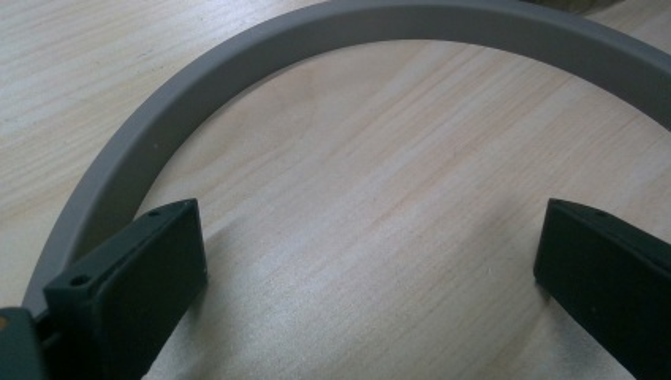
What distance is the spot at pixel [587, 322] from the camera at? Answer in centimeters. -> The depth is 7.2 cm.
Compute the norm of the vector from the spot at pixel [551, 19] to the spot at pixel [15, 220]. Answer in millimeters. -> That's roughly 192 mm.
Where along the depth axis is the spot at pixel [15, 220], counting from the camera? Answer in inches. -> Depth: 4.1 in.
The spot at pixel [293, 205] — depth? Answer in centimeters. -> 10.7 cm, roughly.
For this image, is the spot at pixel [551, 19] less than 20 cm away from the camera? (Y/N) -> Y
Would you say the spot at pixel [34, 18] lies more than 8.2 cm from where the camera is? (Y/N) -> Y
